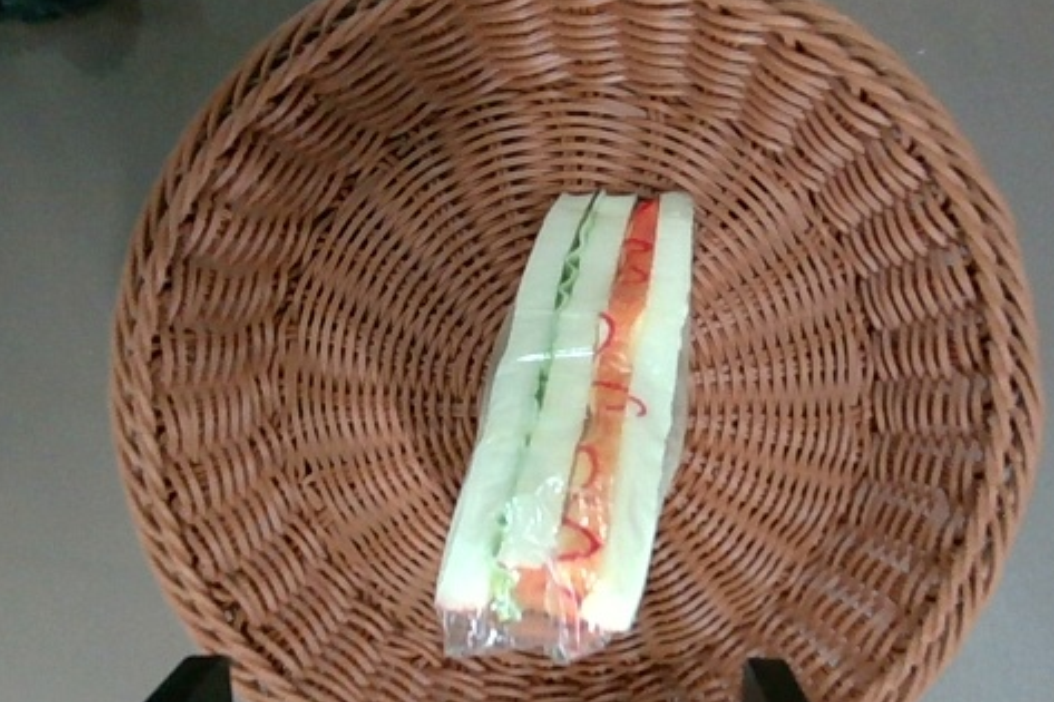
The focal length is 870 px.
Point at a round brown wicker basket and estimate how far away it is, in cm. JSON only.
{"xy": [346, 208], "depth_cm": 30.4}
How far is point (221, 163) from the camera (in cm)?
26.6
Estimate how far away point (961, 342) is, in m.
0.27
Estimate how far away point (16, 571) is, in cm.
34.9
